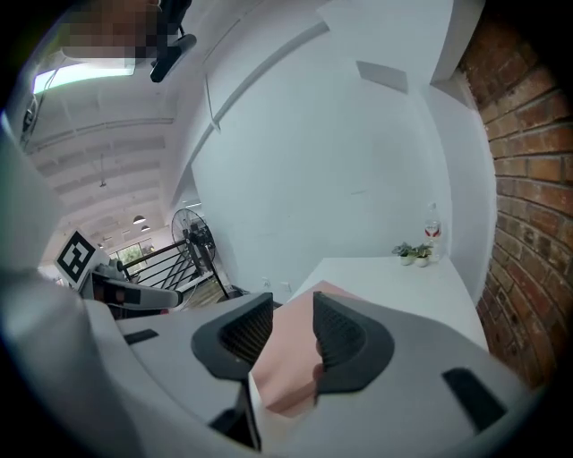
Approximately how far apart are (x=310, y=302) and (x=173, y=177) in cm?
348.4

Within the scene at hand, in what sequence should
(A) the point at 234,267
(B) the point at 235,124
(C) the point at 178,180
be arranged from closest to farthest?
(B) the point at 235,124, (A) the point at 234,267, (C) the point at 178,180

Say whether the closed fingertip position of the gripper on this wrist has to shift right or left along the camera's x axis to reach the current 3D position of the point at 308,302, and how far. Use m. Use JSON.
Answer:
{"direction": "right", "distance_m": 0.067}

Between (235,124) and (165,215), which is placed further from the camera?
(165,215)

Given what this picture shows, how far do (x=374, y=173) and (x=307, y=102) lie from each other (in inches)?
21.22

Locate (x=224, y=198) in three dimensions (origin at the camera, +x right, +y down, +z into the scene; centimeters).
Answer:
(-68.3, -31.3, 135.9)

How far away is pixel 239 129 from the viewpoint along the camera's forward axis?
946 mm

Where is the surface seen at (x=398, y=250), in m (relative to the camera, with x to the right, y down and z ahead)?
(0.430, 0.092, 0.440)

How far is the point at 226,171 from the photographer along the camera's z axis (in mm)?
1203

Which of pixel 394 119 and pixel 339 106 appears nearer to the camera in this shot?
pixel 394 119

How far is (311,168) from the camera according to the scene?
0.727 m

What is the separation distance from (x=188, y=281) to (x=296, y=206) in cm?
348.3

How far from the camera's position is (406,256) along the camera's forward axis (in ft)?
1.358

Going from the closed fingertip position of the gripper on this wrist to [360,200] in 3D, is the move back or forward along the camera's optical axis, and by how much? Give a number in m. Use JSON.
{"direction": "forward", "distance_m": 0.517}

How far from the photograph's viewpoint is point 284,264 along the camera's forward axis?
1.103 meters

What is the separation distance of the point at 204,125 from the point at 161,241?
5.203m

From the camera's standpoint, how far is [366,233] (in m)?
0.650

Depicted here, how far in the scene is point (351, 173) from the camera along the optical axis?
0.610m

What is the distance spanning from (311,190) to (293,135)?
350 mm

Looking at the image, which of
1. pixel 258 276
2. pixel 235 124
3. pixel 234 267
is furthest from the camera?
pixel 234 267

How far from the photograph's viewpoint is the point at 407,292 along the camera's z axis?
31.4 cm

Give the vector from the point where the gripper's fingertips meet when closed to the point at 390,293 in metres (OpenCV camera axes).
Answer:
(0.329, 0.156, 0.236)

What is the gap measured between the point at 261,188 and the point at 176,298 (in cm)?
92.1

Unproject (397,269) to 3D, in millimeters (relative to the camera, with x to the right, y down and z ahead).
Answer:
(419, 163, 429)

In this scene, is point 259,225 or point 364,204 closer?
point 364,204

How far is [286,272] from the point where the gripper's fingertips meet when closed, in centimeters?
106.5

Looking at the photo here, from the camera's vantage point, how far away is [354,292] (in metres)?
0.416
